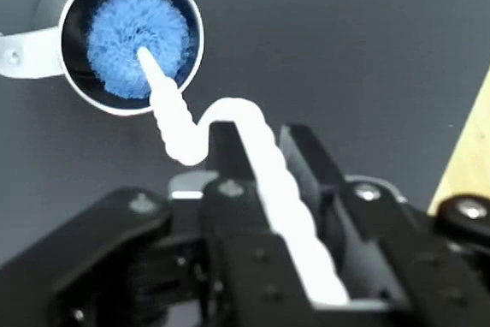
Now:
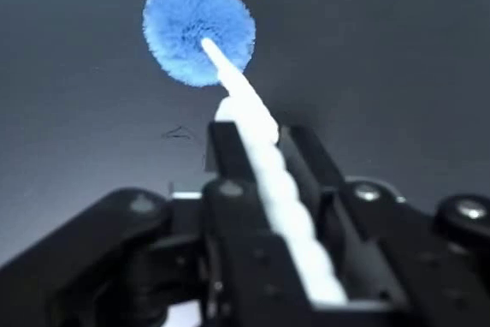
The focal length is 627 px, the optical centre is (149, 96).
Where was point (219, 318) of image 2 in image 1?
on the gripper
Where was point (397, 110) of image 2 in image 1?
hidden
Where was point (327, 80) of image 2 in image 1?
hidden
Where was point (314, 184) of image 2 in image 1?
on the gripper
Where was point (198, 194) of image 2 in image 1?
on the gripper
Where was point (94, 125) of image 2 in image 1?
out of view
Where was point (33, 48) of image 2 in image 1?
out of view
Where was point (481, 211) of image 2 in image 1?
on the gripper
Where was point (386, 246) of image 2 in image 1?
on the gripper
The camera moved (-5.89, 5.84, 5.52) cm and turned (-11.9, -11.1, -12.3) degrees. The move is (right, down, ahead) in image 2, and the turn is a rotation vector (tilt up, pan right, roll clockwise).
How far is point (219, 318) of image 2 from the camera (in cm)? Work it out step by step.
Match in image 1: it moves with the camera, so can't triangulate
Depth by eye ≈ 9.4 cm
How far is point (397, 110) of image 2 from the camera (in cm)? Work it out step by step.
Match in image 1: hidden, so can't triangulate
Depth by eye ≈ 59.2 cm
